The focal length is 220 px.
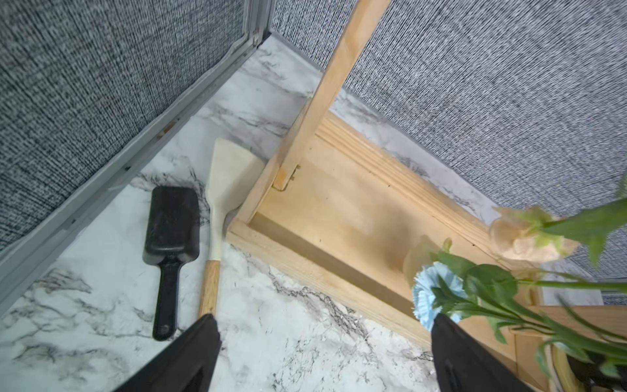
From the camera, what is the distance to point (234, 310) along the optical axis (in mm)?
243

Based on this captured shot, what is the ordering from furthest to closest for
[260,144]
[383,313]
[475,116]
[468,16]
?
1. [475,116]
2. [468,16]
3. [260,144]
4. [383,313]

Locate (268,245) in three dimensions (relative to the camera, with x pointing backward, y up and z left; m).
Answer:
(-0.239, -0.047, 0.056)

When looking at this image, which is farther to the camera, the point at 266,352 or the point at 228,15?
the point at 228,15

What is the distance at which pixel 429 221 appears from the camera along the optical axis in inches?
16.69

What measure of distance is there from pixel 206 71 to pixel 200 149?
189mm

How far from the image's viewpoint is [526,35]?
1.159 feet

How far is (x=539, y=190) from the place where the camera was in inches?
20.90

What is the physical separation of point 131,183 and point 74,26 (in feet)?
0.463

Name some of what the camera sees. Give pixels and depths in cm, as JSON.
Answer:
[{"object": "spatula", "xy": [223, 190], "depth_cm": 26.6}]

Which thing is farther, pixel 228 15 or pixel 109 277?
pixel 228 15

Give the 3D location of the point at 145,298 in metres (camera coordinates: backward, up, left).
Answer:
(-0.216, -0.091, 0.173)

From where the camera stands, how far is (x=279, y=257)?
243 mm

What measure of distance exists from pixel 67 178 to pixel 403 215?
1.550 feet

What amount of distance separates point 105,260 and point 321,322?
240mm

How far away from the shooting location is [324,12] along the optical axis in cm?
40.9

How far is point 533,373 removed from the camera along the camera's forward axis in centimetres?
37.0

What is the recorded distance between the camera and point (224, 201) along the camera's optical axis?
0.267 metres
